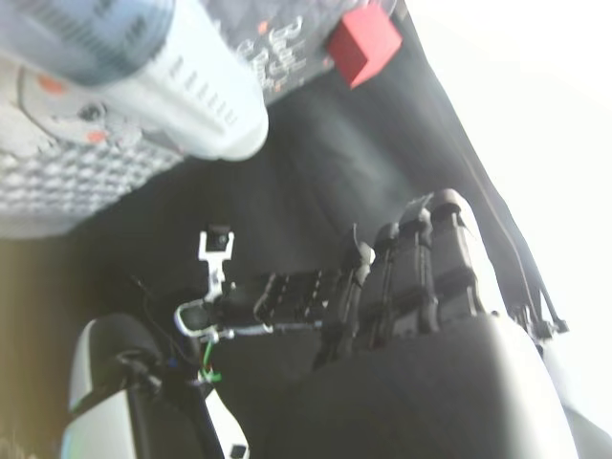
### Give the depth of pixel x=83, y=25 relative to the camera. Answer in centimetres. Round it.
9

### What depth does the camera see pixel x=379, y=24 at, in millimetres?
300

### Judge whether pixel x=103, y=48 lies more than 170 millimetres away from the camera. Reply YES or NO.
NO

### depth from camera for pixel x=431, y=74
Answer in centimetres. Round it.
38

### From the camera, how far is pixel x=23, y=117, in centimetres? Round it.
18

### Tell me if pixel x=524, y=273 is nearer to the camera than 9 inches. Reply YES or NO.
NO

